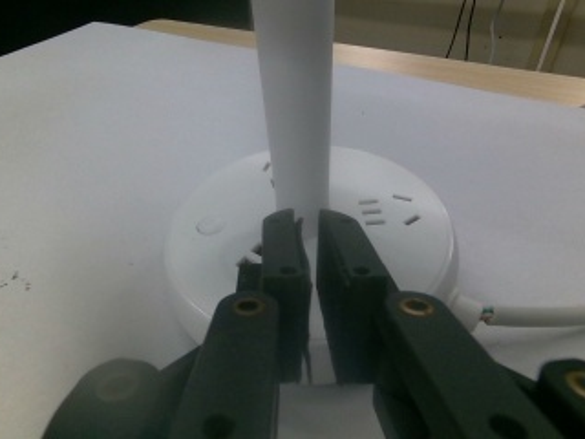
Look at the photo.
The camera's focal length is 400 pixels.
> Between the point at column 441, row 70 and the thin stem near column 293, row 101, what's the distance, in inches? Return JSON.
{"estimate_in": 12.2}
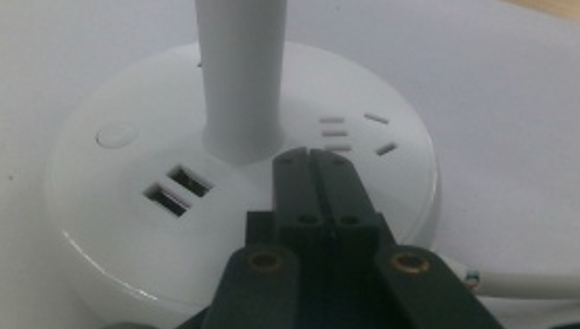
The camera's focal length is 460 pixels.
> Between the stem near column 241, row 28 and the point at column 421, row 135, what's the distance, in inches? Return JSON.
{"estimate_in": 2.7}
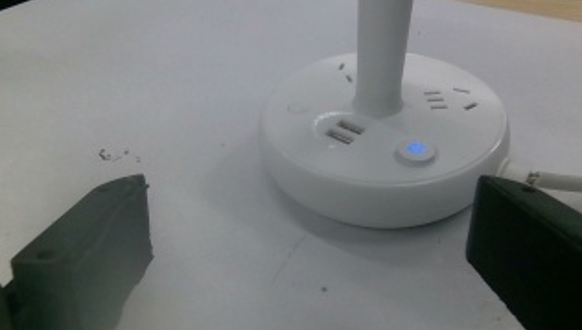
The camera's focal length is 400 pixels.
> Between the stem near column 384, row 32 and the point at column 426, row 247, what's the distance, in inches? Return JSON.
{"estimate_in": 3.5}
